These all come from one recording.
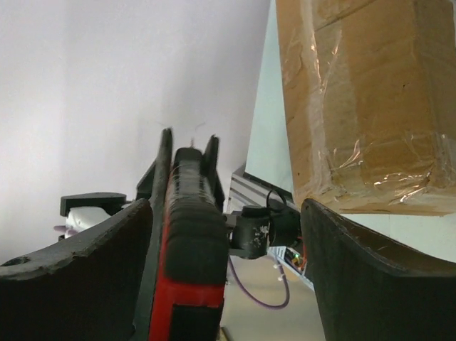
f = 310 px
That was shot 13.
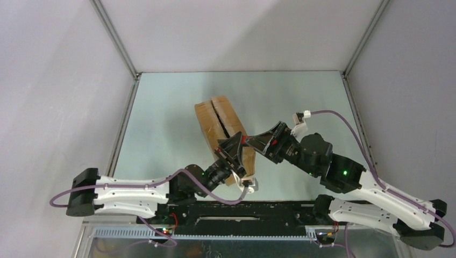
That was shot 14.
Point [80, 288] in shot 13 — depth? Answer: 0.077 m.
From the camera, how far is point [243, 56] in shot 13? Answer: 0.815 m.
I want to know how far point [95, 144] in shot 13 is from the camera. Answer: 0.712 m.
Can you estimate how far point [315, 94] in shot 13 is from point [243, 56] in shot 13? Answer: 0.612 m.
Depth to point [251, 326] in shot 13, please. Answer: 0.730 m.
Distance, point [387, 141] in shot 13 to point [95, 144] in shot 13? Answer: 0.665 m.
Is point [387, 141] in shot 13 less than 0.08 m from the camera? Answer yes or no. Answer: No.
